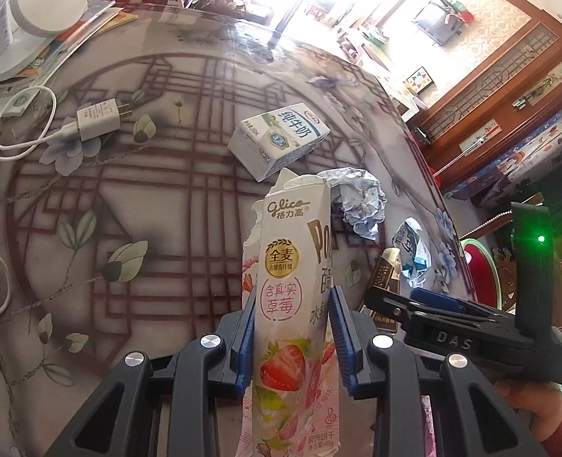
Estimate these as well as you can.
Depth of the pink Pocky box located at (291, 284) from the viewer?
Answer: 8.7cm
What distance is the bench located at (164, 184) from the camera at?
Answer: 20.3cm
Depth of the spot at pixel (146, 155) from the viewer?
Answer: 20.7cm
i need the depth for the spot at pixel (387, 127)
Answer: 46.9cm
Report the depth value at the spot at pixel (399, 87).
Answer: 190.4cm
